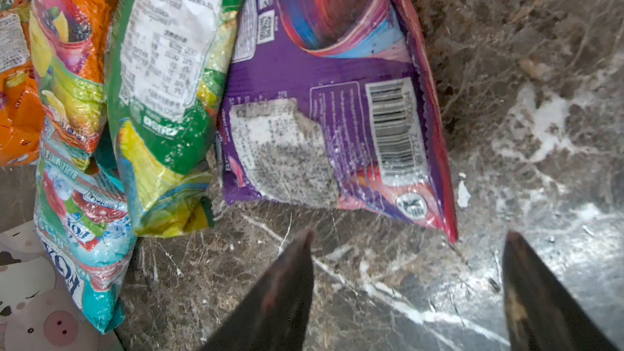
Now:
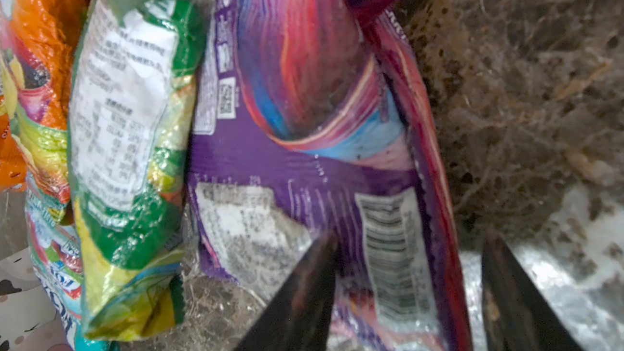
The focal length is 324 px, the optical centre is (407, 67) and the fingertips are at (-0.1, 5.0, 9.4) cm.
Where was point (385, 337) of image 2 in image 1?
[389, 194]
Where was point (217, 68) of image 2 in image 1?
[257, 6]
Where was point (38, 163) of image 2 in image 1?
[70, 113]
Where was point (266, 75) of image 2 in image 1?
[302, 2]
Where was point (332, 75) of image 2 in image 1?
out of view
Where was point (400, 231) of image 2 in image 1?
[401, 104]
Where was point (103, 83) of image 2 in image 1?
[162, 18]
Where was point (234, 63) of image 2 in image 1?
out of view
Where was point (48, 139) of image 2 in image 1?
[82, 90]
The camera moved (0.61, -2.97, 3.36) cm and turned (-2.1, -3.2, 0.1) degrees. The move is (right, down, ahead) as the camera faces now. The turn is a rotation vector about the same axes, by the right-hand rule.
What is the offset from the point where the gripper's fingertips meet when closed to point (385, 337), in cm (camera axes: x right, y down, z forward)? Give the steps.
Match in image 1: (389, 194)
Lens distortion: small
Corrected for the turn = (389, 194) rotated by (2.1, 3.2, -0.1) degrees = (407, 180)
Parallax in y = 180 − 337 = -157 px
Pixels from centre = 180 − 67 = 113 px
Depth = (focal length × move down − pixels from centre × move ahead) ÷ parallax = (324 × (-2.97) − 113 × 3.36) ÷ (-157) = (-962.28 − 379.68) ÷ (-157) = -1341.96 ÷ (-157) = 8.5 cm
Right of the camera ≈ -0.6 cm
Down from the camera ≈ 6.7 cm
From the fingertips = (right, down, depth) − fingertips = (-0.6, 6.7, 8.5) − (-0.1, 5.0, 9.4) = (-0.5, 1.7, -0.9) cm
Is that point where the fingertips would close? maybe
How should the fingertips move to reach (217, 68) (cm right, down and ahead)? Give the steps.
Match in image 1: (257, 6)
Lens distortion: small
Corrected for the turn = (257, 6) rotated by (2.1, 3.2, -0.1) degrees = (277, -5)
Parallax in y = -5 − 68 = -73 px
Pixels from centre = -5 − 67 = -72 px
Depth = (focal length × move down − pixels from centre × move ahead) ÷ parallax = (324 × (-2.97) − (-72) × 3.36) ÷ (-73) = (-962.28 − (-241.92)) ÷ (-73) = -720.36 ÷ (-73) = 9.9 cm
Right of the camera = (x − centre x) × depth ÷ focal length = (217 − 407) × 9.9 ÷ 324 = -5.8 cm
Down from the camera = (y − centre y) × depth ÷ focal length = (68 − 67) × 9.9 ÷ 324 = 0.0 cm
From the fingertips = (right, down, depth) − fingertips = (-5.8, 0.0, 9.9) − (-0.1, 5.0, 9.4) = (-5.7, -5.0, 0.5) cm
Is that point where the fingertips would close? no
